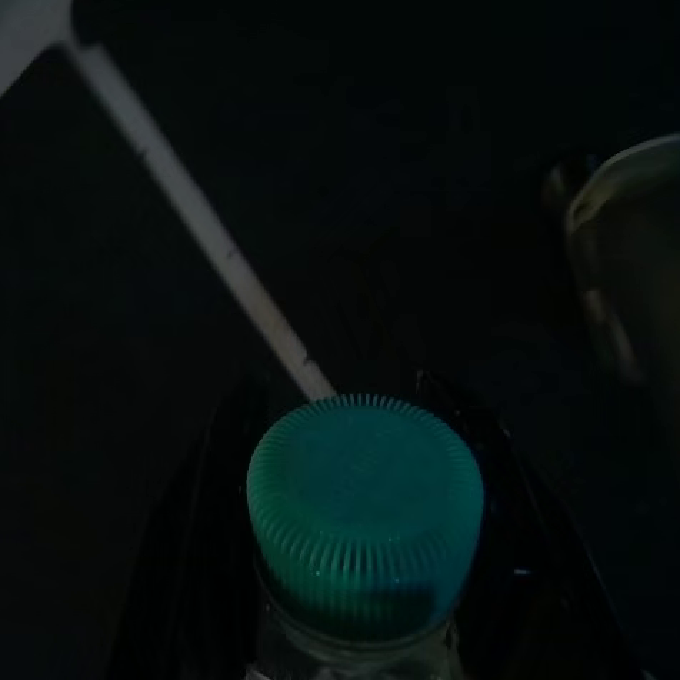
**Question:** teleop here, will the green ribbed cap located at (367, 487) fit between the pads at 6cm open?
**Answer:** yep

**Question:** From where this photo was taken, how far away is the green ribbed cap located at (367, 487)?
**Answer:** about 6.8cm

